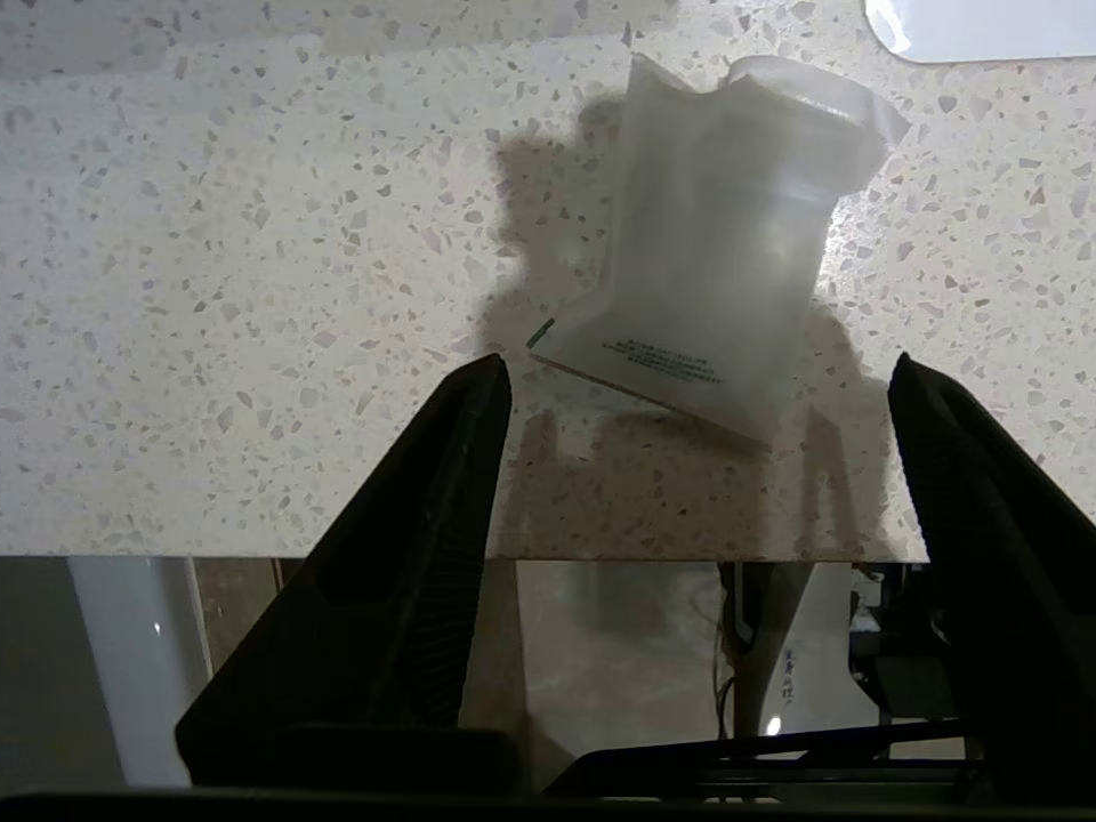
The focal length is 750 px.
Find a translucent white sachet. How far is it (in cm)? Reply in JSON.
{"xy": [720, 252], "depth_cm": 16.8}
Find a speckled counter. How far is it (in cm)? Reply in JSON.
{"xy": [195, 284], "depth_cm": 20.4}
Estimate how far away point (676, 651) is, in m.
1.225
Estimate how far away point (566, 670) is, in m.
1.256
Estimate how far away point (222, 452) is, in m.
0.217
